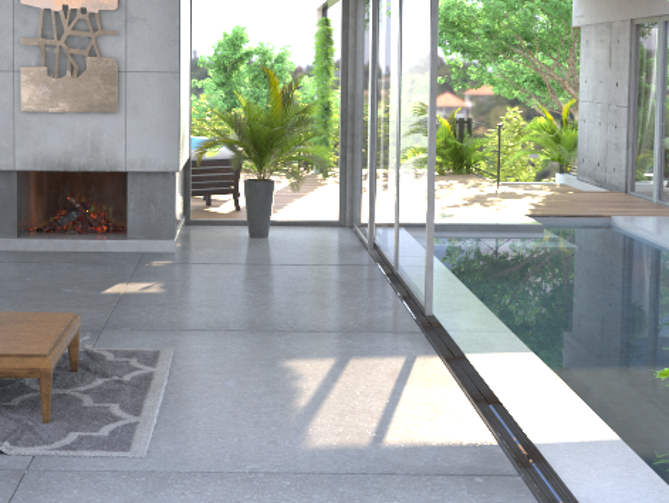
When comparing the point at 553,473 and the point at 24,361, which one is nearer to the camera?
the point at 553,473

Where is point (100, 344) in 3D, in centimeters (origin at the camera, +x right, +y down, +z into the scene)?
(-149, 59, 795)

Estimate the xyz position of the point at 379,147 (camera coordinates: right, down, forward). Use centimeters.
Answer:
(43, -101, 1218)

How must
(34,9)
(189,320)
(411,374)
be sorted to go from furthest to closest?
(34,9) > (189,320) > (411,374)

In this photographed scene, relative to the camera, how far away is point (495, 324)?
8902 millimetres

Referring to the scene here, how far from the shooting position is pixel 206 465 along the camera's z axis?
563 centimetres

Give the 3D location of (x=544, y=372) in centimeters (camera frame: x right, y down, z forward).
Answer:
(122, 70, 753)

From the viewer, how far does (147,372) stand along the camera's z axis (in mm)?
7219

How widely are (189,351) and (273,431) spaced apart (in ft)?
5.79

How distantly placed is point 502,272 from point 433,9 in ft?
11.3

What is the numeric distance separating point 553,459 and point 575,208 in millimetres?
10662

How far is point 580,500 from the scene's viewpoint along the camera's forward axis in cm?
535

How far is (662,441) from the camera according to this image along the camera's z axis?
6442 millimetres

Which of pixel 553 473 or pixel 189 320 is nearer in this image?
pixel 553 473

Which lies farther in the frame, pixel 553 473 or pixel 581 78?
pixel 581 78

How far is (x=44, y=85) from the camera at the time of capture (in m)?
11.6

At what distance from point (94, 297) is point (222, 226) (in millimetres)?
4501

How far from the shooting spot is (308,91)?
14.0m

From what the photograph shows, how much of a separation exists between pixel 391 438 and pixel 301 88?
831cm

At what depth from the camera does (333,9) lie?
13.9m

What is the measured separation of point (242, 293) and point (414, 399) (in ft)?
10.7

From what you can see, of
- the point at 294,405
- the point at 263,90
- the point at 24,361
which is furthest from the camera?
the point at 263,90

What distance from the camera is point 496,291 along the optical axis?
10546mm
